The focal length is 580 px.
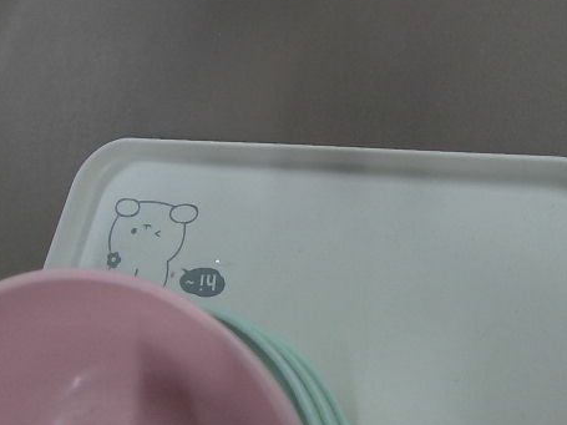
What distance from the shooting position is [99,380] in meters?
0.207

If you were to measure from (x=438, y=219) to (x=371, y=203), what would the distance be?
0.034 meters

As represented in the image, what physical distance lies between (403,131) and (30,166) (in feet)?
0.853

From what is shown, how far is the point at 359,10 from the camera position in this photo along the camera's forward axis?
13.55 inches

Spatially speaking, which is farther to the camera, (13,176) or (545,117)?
(13,176)

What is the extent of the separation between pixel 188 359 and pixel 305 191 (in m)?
0.142

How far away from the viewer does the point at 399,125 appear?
31.0cm

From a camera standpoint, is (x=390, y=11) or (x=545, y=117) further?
(x=390, y=11)

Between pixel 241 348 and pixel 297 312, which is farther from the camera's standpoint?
pixel 297 312

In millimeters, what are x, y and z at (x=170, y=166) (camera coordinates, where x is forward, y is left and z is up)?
(355, 70, 29)

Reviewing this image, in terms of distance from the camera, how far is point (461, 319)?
0.264m

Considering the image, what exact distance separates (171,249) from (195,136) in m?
0.074

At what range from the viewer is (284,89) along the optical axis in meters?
0.345

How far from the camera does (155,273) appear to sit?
1.089ft

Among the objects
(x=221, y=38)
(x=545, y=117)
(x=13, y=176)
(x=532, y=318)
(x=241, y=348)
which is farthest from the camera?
(x=13, y=176)

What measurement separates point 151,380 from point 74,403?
0.104ft

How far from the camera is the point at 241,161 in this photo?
336mm

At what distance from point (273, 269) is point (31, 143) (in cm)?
21.9

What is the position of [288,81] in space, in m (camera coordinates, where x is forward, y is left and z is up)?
(0.346, -0.003, 0.079)

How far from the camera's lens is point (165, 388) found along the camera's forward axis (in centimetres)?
20.4

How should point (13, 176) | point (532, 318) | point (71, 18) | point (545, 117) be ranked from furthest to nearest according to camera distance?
point (71, 18) → point (13, 176) → point (545, 117) → point (532, 318)

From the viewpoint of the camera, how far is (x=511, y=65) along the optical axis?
0.978 feet

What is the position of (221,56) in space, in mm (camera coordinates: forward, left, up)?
(372, 41, 101)
